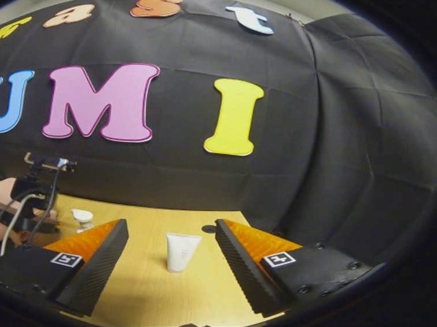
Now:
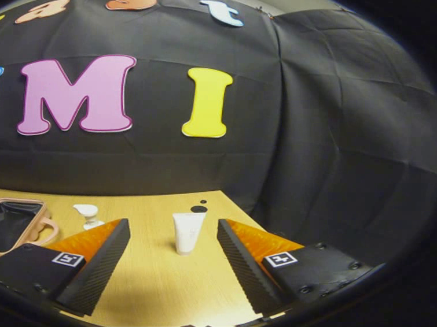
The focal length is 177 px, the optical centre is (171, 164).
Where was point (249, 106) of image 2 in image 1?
[280, 122]
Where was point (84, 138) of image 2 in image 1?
[105, 146]
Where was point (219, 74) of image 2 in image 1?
[248, 86]
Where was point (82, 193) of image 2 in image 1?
[98, 199]
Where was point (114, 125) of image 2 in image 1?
[134, 135]
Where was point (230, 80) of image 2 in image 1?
[260, 93]
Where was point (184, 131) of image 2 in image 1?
[207, 147]
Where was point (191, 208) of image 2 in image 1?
[202, 227]
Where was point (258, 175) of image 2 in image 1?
[284, 199]
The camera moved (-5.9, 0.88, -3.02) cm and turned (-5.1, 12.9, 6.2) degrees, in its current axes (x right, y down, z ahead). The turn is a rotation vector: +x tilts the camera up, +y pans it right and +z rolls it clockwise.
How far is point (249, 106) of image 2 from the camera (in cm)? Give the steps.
Match in image 1: (280, 122)
Lens distortion: too large to triangulate
Depth by eye ~ 56.2 cm
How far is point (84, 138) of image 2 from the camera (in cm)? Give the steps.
Match in image 1: (105, 146)
Lens distortion: too large to triangulate
Depth by eye ~ 47.3 cm
